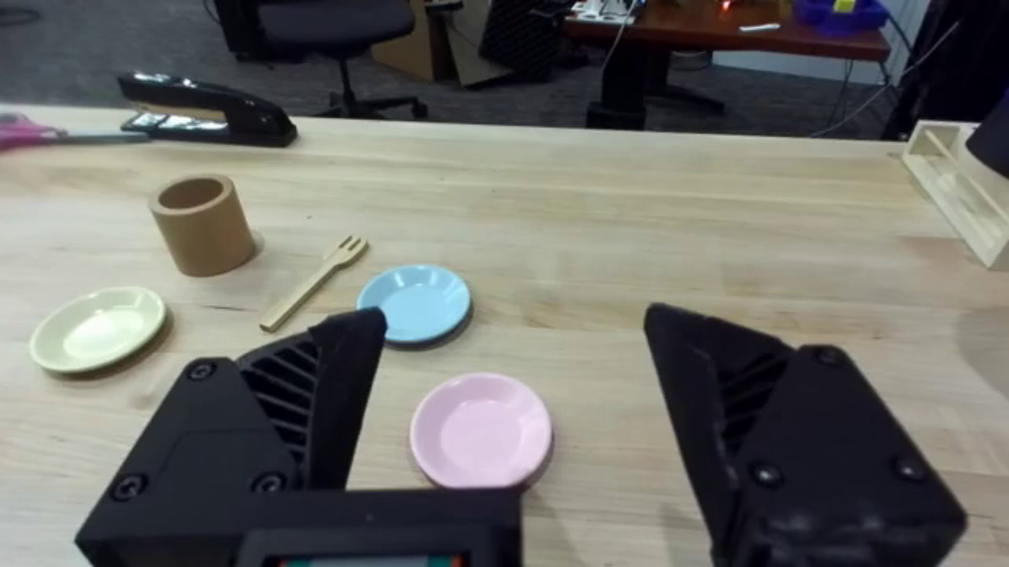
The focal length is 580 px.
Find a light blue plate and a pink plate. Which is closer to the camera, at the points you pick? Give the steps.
Light blue plate: at (413, 303), depth ≈ 41.0 cm
Pink plate: at (480, 429), depth ≈ 32.7 cm
Compare the depths: 32.7 < 41.0
Closer: pink plate
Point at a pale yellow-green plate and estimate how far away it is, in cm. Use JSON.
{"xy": [96, 328], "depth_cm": 39.4}
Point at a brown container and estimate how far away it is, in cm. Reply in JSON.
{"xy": [201, 224], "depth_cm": 41.6}
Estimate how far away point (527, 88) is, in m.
2.89
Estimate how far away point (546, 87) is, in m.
2.91
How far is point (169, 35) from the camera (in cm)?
348.9
